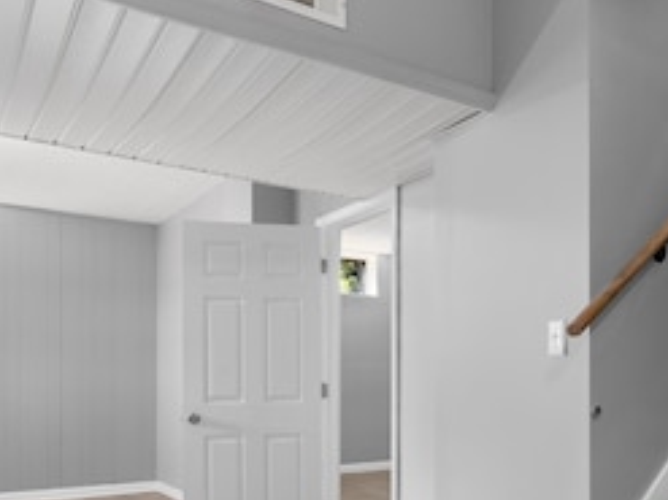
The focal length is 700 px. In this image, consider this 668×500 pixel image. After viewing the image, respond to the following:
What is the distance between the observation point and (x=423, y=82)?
2.68 m

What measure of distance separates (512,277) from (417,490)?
1497 millimetres

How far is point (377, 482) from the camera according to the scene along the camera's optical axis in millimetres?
6957

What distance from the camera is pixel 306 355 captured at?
4545 millimetres

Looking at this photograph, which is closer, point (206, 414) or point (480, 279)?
point (480, 279)

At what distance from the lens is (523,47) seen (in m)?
2.73

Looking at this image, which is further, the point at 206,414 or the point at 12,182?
the point at 12,182

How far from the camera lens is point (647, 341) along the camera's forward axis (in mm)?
2363

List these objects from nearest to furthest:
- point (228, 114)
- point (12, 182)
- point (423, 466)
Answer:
point (228, 114)
point (423, 466)
point (12, 182)

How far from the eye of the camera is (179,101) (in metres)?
2.84

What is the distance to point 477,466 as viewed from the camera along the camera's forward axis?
2.65 m

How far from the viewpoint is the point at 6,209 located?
679cm

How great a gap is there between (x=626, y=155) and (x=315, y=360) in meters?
2.62

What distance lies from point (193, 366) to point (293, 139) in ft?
6.00

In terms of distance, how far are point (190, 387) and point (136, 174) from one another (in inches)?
77.9

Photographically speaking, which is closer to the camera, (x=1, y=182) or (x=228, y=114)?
(x=228, y=114)

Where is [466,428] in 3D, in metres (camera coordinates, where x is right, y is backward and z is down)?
(0.55, -2.73, 0.73)

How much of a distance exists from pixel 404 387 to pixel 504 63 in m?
1.83

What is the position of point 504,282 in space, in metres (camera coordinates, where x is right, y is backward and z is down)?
(0.67, -2.65, 0.14)

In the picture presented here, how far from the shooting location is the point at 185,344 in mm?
4419

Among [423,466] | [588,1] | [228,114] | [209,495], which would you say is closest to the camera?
[588,1]

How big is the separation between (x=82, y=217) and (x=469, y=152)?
504 centimetres

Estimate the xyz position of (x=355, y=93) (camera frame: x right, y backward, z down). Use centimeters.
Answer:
(11, -273, -55)
